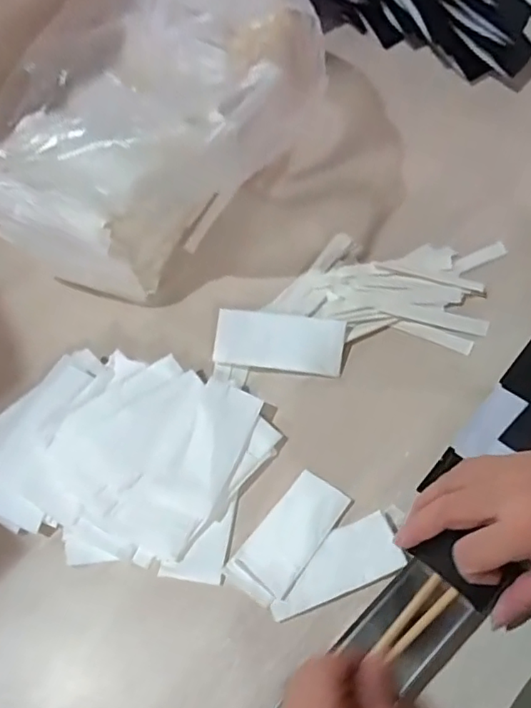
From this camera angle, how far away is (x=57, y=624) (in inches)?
15.12

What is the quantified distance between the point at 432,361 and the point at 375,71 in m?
0.295

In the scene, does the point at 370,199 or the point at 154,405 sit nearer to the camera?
the point at 154,405

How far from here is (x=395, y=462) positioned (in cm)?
41.7

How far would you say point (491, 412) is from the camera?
39.5 cm

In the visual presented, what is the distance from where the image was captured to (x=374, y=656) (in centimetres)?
30.6

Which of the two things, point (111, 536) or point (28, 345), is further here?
point (28, 345)

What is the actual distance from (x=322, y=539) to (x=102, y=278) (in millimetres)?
260

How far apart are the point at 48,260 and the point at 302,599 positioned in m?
0.313

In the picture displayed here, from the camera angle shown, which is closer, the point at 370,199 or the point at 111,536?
the point at 111,536

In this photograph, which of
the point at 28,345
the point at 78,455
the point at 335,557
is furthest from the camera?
the point at 28,345

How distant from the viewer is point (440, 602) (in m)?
0.321

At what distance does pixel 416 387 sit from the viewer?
443 mm

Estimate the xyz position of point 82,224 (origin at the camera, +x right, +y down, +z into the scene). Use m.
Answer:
(-0.118, -0.074, 0.440)

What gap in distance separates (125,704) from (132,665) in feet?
0.083

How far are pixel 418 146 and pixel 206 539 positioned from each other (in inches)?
15.34

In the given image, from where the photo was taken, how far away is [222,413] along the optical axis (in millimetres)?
421

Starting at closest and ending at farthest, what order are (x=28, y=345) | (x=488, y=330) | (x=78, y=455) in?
1. (x=78, y=455)
2. (x=488, y=330)
3. (x=28, y=345)

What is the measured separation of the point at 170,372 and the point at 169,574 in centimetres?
14.6

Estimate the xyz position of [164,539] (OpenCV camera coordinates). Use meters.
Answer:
(-0.070, 0.133, 0.388)

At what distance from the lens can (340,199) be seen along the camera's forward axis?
543 millimetres

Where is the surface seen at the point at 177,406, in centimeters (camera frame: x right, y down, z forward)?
(-6.0, 4.4, 42.2)

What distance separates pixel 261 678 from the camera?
1.127 feet
